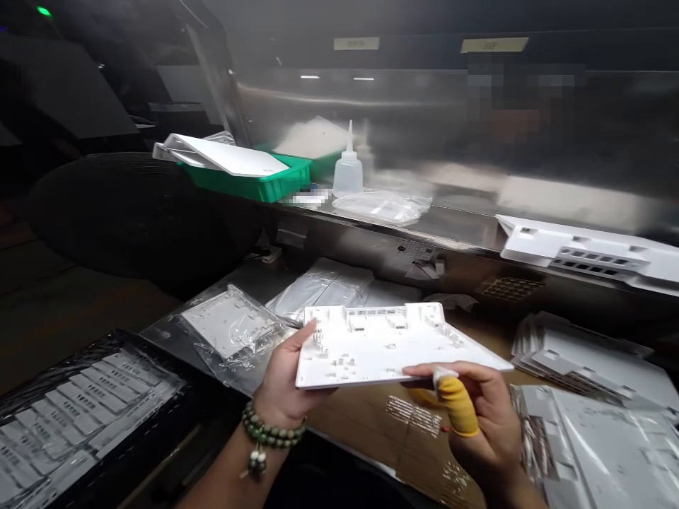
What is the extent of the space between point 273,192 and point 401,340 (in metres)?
0.436

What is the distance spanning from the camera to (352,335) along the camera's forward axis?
311mm

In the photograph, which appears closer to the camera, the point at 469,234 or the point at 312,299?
the point at 469,234

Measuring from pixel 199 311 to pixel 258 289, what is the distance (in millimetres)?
268

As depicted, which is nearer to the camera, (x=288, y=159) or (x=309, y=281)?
(x=288, y=159)

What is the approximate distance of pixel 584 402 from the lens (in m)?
0.384

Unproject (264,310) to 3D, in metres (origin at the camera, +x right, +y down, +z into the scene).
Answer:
(-0.208, 0.206, 0.618)

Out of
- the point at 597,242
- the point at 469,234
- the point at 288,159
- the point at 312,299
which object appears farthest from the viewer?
the point at 312,299

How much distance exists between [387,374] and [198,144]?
0.521 m

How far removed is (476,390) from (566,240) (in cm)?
28.8

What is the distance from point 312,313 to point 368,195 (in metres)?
0.340

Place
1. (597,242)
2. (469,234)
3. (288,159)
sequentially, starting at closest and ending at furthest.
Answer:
(597,242) → (469,234) → (288,159)

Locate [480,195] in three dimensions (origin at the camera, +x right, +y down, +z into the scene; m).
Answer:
(0.277, -0.154, 0.426)

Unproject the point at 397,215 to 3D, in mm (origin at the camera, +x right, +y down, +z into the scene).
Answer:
(115, -101, 430)

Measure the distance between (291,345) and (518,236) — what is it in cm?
36.6

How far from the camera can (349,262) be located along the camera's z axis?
844mm

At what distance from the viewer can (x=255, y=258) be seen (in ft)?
2.820

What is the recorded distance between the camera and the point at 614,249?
0.281m

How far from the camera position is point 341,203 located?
462 mm

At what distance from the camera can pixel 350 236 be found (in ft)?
2.925

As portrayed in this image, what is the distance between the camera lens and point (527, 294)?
566 mm

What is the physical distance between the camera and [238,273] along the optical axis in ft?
2.845
